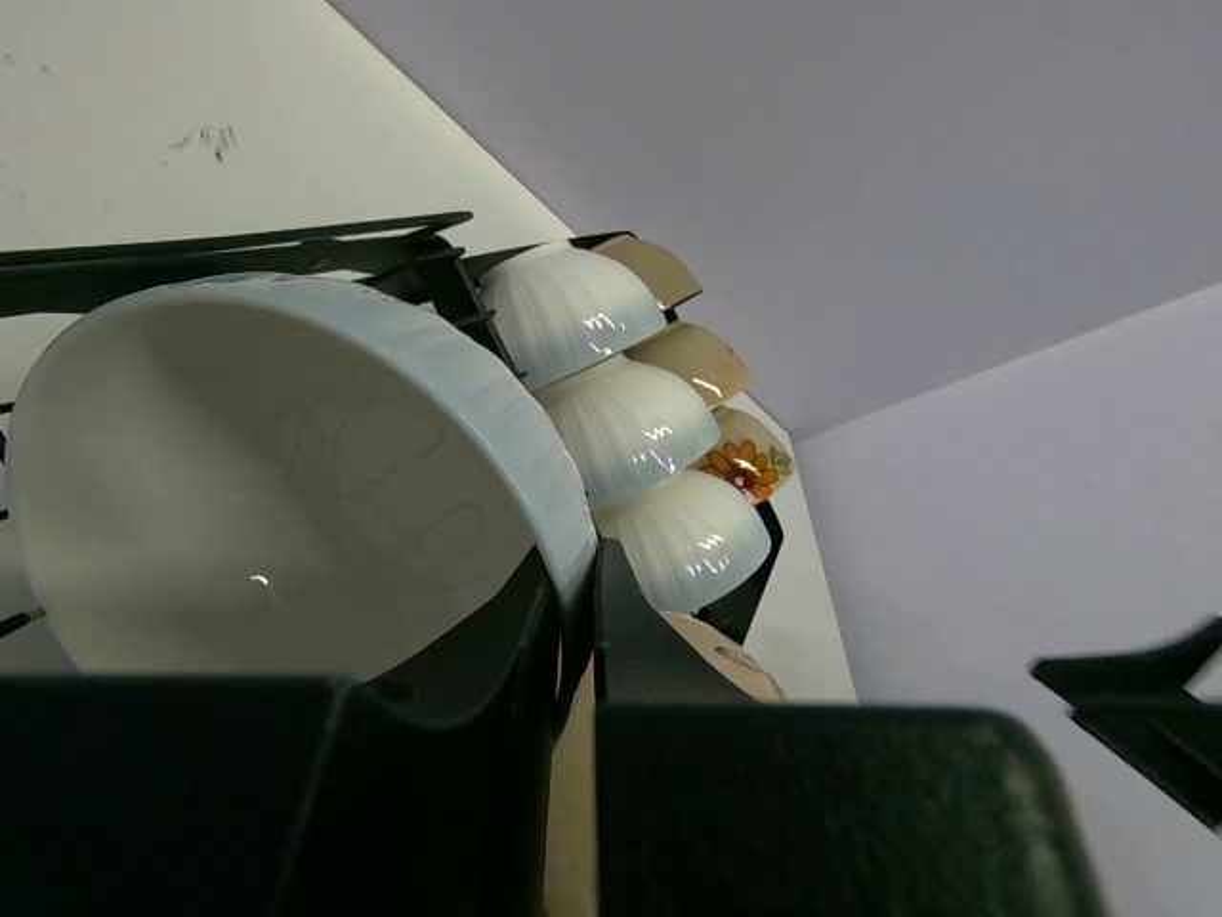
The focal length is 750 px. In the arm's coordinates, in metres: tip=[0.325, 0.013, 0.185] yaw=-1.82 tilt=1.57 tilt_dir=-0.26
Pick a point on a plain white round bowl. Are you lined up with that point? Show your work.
Plain white round bowl: pixel (287, 478)
Going straight down, the gripper lands at: (424, 610)
Gap right in the picture ≈ -0.035 m
Gap up in the picture ≈ 0.019 m
Picture right, in the arm's axes = (cos(yaw), sin(yaw)) = (cos(-1.82), sin(-1.82)) = (-0.247, -0.969)
Picture up, in the arm's axes = (-sin(yaw), cos(yaw)) = (0.969, -0.247)
Move = gap right * picture right + gap up * picture up = -0.035 * (-0.247, -0.969) + 0.019 * (0.969, -0.247) = (0.027, 0.029) m
Target = tip + move = (0.325, 0.013) + (0.027, 0.029) = (0.352, 0.042) m
Length of the move = sqrt(0.027^2 + 0.029^2) = 0.040 m
Lined up (within 0.02 m)? 0.040 >= 0.02, so no
